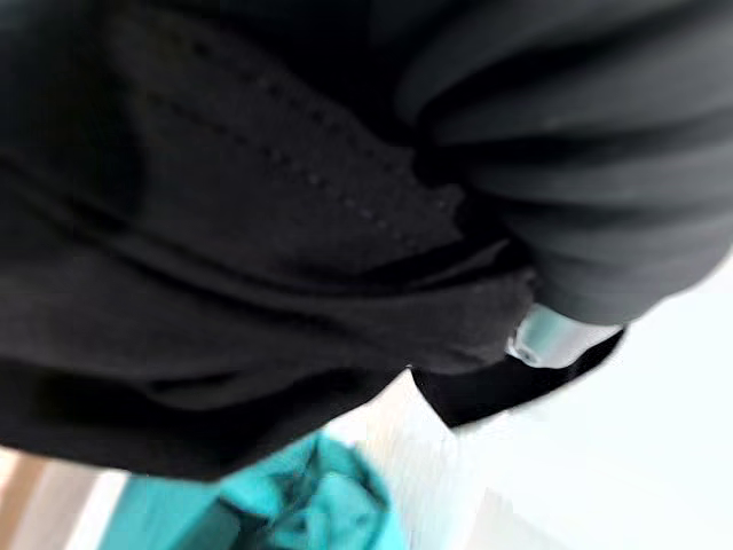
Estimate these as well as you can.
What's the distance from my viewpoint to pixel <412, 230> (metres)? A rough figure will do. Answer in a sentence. In this image, the depth of pixel <412, 230> is roughly 0.07 metres.
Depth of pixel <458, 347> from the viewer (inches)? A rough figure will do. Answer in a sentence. The z-distance from the camera to pixel <458, 347> is 4 inches.
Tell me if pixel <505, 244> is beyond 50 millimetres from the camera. Yes.
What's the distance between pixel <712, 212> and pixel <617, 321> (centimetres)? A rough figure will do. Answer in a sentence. The real-world distance between pixel <712, 212> and pixel <617, 321> is approximately 4 centimetres.
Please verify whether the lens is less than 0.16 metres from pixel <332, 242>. Yes.
